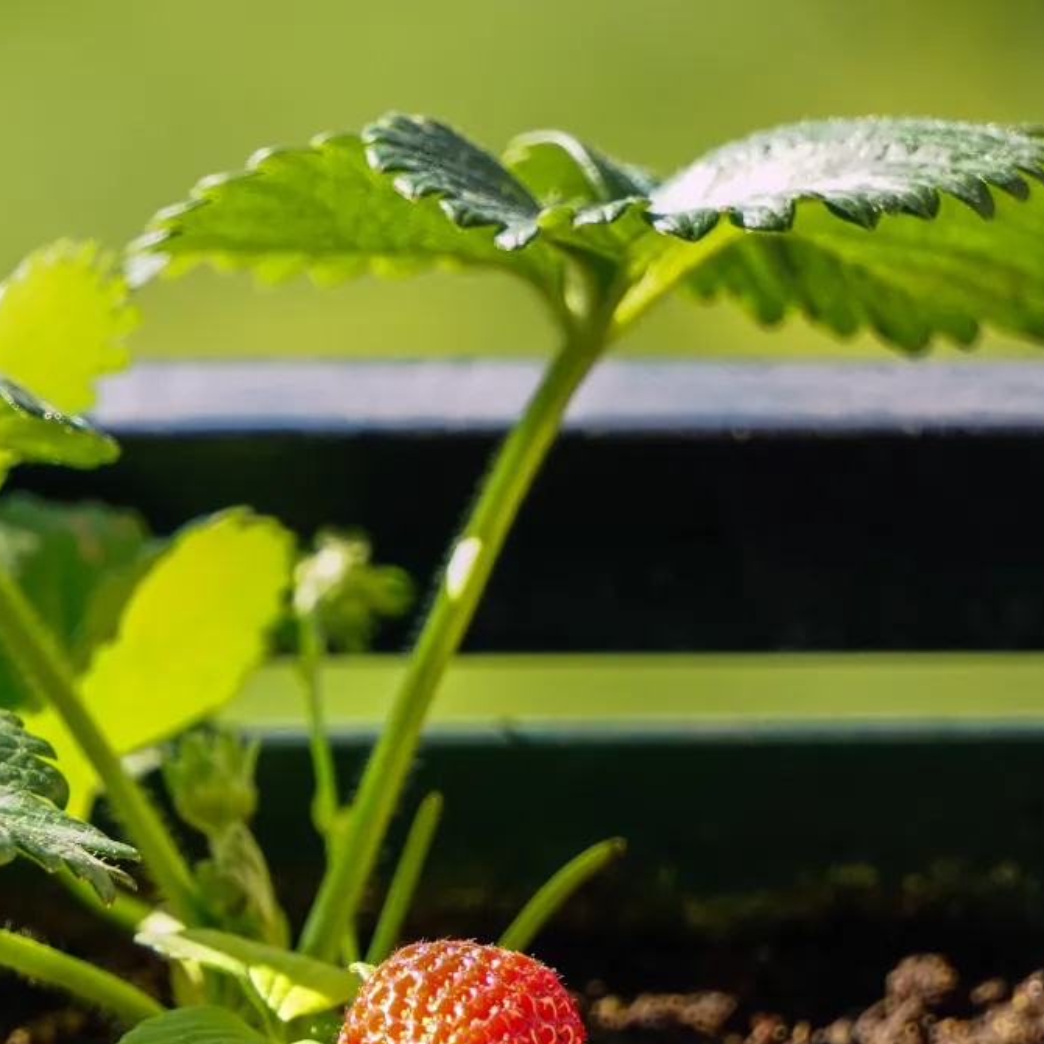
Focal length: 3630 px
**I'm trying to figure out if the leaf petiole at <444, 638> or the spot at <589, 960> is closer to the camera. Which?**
The leaf petiole at <444, 638>

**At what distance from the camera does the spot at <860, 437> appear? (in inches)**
About 21.5 in

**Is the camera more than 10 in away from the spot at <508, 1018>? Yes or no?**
Yes

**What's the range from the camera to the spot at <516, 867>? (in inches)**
About 21.9 in

